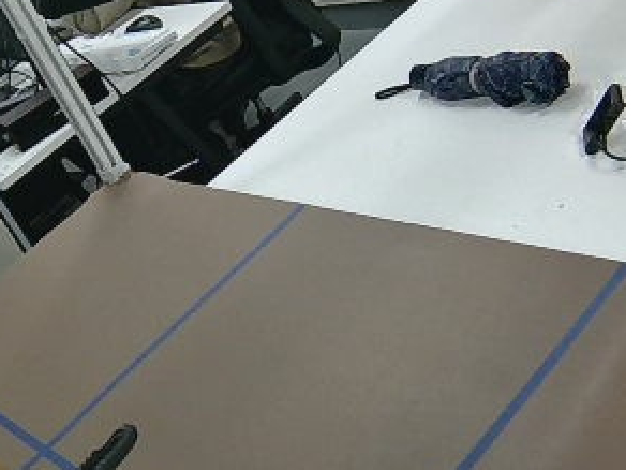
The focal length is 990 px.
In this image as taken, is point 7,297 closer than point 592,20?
Yes

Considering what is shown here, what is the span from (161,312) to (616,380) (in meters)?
0.504

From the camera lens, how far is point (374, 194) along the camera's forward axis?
1.313m

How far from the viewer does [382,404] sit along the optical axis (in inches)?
32.74

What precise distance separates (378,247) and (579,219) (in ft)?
0.767

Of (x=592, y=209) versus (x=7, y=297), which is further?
(x=7, y=297)

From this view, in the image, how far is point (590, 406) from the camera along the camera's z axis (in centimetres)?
74.7

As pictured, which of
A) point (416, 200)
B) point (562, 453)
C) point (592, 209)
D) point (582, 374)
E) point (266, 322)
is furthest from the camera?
point (416, 200)

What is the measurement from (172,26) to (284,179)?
96.7 centimetres

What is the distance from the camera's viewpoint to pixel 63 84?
1325 mm

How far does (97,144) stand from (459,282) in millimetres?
650

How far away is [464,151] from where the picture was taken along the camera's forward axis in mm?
1307

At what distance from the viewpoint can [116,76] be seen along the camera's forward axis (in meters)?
2.125

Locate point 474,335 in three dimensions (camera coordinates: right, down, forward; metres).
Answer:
(0.134, 0.084, 0.856)

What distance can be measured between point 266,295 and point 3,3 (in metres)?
0.560

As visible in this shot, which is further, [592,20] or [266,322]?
[592,20]

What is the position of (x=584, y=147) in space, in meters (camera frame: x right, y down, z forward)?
(0.310, -0.102, 1.191)

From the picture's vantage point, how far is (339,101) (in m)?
1.567

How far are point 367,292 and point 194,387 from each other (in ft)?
0.622

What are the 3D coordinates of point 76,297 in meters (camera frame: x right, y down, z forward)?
(-0.289, 0.076, 1.189)

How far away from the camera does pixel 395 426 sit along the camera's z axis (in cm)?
80.8

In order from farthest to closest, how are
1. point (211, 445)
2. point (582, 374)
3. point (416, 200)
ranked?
point (416, 200) > point (211, 445) > point (582, 374)

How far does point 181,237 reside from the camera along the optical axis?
3.943ft
